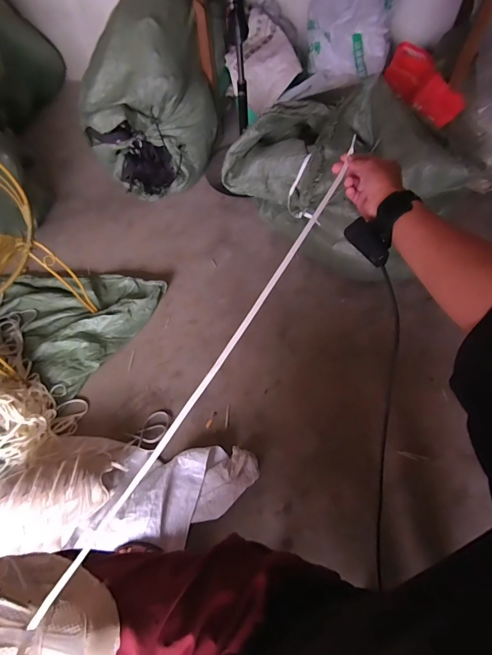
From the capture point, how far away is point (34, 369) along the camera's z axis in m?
1.096

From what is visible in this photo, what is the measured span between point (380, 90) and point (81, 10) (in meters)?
1.602

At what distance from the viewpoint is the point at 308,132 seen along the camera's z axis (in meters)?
1.179

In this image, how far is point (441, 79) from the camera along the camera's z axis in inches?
53.19

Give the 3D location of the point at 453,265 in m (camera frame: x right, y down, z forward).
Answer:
(0.240, -0.071, 0.396)

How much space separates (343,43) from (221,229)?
927 millimetres

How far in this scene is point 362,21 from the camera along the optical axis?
53.43 inches

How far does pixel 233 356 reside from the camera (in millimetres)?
1080

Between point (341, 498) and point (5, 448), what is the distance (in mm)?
903

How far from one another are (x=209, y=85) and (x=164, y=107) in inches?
10.93

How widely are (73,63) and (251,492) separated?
2410mm

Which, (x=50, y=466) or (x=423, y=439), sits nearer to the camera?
(x=50, y=466)

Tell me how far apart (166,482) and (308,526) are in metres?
0.376

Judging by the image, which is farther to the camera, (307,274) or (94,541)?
(307,274)

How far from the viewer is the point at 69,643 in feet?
1.192

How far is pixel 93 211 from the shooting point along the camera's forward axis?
1.505 meters

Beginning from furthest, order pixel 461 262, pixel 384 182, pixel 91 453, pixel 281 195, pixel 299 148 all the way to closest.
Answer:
pixel 281 195
pixel 299 148
pixel 91 453
pixel 384 182
pixel 461 262

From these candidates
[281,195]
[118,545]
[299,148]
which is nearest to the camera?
[118,545]

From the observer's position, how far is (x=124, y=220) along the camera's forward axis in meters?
1.494

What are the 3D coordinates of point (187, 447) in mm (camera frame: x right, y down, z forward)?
(-168, 342, 976)

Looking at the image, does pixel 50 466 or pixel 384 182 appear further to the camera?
pixel 50 466

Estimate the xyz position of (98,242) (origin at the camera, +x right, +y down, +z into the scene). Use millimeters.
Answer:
(-615, -357, 1428)

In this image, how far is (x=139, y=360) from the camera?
1146 millimetres
